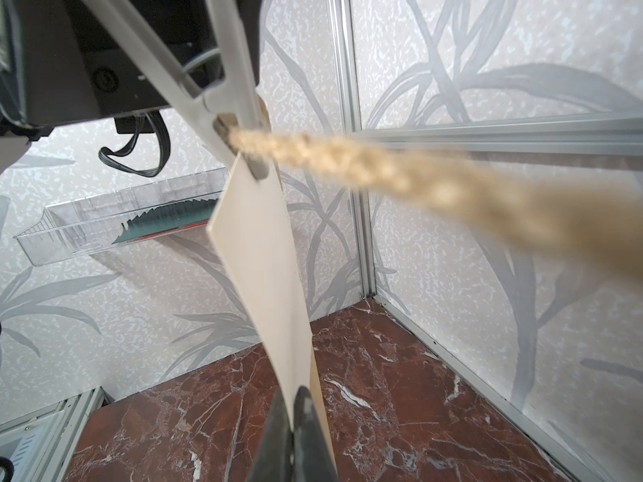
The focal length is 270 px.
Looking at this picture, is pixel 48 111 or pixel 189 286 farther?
pixel 189 286

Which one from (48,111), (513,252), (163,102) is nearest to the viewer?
(48,111)

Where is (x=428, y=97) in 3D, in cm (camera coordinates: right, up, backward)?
(16.8, 21.5, -45.9)

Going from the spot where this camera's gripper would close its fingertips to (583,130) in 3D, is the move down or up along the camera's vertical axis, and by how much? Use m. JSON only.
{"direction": "up", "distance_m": 0.146}

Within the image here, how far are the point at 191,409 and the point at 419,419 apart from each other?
0.423 meters

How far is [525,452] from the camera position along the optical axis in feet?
1.327

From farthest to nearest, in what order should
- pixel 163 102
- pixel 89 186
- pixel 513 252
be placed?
pixel 89 186 → pixel 513 252 → pixel 163 102

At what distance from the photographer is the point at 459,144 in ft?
1.311

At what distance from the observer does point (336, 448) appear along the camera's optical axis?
427 mm

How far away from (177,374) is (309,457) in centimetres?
75.1

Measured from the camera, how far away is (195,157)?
0.542 metres

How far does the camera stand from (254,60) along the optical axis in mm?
93

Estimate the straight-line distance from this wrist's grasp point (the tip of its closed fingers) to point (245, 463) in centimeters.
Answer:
44.3

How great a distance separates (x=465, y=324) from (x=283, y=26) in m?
0.644

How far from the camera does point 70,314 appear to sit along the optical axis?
0.525m

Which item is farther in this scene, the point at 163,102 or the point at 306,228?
the point at 306,228

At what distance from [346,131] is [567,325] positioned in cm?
50.1

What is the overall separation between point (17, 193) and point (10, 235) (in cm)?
8.1

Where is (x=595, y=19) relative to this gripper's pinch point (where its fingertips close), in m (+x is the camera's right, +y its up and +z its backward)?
(0.256, 0.238, -0.185)

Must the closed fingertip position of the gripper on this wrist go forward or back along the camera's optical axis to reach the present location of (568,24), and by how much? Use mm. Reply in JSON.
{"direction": "forward", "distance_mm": 200}

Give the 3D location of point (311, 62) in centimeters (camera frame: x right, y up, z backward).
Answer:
(-2.5, 35.8, -58.4)

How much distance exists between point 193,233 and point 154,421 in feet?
1.186

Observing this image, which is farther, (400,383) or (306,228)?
(306,228)

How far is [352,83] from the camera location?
606 mm

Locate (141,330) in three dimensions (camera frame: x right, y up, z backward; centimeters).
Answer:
(-42.8, -19.9, -59.4)

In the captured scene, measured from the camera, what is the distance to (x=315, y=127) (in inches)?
24.73

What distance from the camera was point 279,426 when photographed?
7.3 cm
